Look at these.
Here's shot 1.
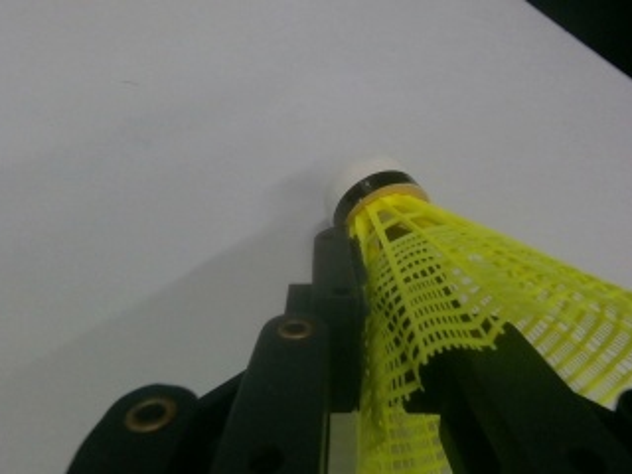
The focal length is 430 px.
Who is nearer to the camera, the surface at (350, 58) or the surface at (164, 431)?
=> The surface at (164, 431) sits closer.
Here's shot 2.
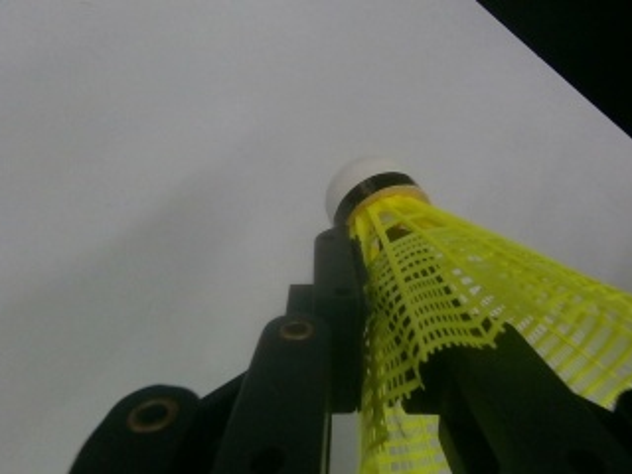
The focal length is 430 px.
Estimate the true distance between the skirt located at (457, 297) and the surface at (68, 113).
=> ~7.0 inches
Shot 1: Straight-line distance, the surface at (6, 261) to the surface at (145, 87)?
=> Roughly 3.0 inches in a straight line.
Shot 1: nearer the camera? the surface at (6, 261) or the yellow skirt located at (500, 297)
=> The yellow skirt located at (500, 297) is nearer.
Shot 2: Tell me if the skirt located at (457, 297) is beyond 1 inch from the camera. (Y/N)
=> Y.
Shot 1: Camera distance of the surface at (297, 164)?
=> Estimated at 5.9 inches.
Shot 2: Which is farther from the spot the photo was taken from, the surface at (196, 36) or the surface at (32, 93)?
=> The surface at (196, 36) is further away.
